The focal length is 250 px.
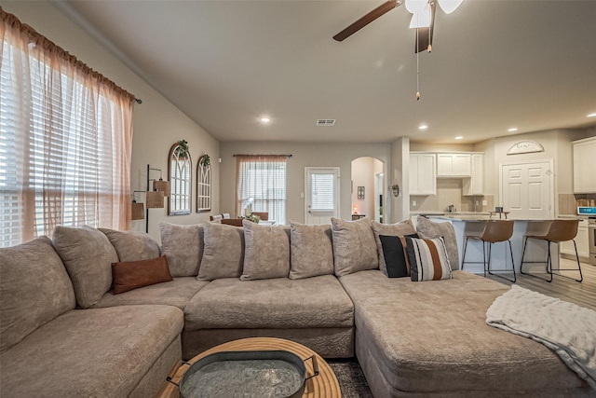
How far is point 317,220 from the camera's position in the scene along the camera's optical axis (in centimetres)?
673

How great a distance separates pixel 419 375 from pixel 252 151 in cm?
604

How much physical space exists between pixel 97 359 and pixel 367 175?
9057 mm

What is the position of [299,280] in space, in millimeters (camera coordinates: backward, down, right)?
(-2219, 707, 12)

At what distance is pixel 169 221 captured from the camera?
394cm

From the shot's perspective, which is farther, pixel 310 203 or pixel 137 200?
pixel 310 203

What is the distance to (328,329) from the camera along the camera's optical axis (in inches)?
70.4

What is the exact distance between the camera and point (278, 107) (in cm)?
415

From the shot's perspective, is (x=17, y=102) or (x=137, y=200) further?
(x=137, y=200)

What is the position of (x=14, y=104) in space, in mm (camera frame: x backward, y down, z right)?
(-1668, -617, -1860)

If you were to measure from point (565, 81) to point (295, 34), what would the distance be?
354 cm

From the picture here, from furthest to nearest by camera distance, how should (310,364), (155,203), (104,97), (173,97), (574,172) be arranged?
1. (574,172)
2. (173,97)
3. (155,203)
4. (104,97)
5. (310,364)

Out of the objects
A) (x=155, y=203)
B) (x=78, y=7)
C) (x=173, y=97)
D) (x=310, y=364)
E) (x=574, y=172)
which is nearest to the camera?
(x=310, y=364)

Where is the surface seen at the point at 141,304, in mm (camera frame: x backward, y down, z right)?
(-1712, 708, -1056)

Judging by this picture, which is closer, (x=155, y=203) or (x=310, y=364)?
(x=310, y=364)

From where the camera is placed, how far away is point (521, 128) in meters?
5.37

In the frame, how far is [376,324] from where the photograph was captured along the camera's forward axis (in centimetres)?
142

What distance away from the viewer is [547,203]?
18.1ft

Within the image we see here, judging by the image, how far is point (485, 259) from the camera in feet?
13.2

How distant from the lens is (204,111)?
434 centimetres

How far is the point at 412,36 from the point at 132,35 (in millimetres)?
2579

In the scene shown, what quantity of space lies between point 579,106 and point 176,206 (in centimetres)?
672

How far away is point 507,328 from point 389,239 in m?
1.07
